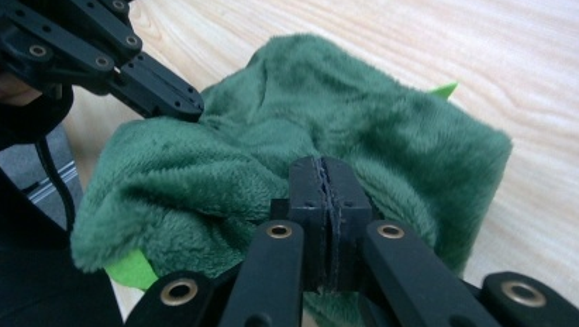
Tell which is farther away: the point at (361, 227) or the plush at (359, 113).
plush at (359, 113)
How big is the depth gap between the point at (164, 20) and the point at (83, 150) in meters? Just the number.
0.104
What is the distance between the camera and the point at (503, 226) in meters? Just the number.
0.146
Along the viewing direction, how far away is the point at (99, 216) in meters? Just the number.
0.088
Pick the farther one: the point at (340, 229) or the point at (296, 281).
point at (340, 229)
